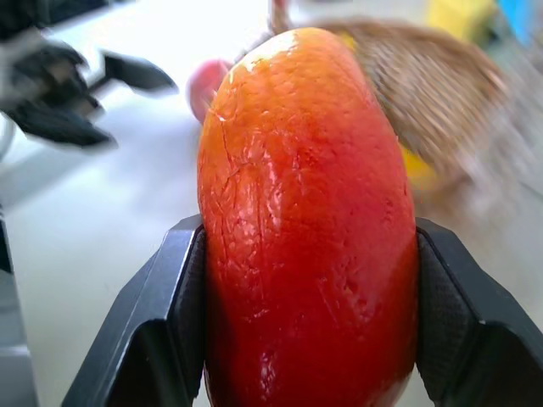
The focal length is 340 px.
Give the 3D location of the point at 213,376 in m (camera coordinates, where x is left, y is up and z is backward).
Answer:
(0.011, -0.036, -0.069)

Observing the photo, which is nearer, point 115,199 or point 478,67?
point 478,67

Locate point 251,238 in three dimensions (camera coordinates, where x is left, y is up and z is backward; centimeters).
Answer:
(0.3, -0.7, -6.5)

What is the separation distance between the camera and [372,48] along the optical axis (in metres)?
0.28

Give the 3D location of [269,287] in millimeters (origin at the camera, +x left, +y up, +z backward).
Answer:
(0, -16, -62)

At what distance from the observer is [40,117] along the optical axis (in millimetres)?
244

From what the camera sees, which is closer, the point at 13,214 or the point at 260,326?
the point at 260,326

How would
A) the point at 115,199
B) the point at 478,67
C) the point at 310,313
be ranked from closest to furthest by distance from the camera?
the point at 310,313, the point at 478,67, the point at 115,199

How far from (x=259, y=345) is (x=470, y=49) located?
25.2 cm

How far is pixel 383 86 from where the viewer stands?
0.29m

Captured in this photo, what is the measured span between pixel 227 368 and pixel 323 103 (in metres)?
0.06

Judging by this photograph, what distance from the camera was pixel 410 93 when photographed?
0.28m

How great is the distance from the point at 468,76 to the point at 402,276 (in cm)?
22.3

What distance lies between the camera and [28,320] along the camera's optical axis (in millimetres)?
246

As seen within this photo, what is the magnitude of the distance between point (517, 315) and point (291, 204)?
44 millimetres

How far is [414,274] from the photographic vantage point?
70mm

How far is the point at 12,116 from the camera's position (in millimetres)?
244

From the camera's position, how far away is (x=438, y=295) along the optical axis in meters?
0.07

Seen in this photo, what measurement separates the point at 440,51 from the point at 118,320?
10.96 inches

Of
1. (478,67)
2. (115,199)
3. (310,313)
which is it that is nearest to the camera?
(310,313)

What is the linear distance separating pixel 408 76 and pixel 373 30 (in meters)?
0.05

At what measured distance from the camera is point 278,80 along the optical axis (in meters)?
0.08
